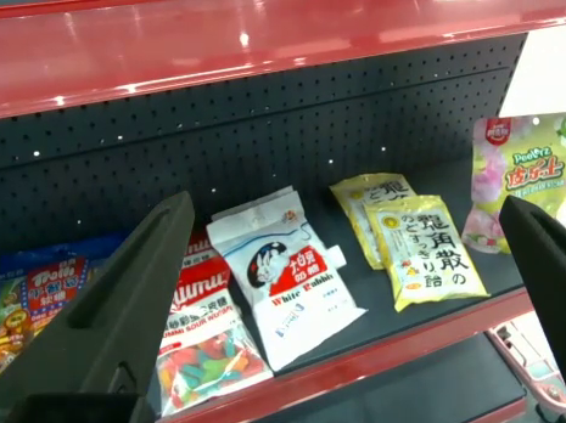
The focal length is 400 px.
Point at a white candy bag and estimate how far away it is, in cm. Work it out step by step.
Pixel: (267, 242)
Opposite edges: (252, 207), (320, 343)
Apparent span = √((320 − 252)² + (343 − 207)²) = 152 px
Real span ≈ 21.3 cm
Depth = focal length × real span / apparent span = 400 × 21.3 / 152 = 56.1 cm
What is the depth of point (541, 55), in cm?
68.1
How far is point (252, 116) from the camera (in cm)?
55.6
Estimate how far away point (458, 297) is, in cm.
54.4
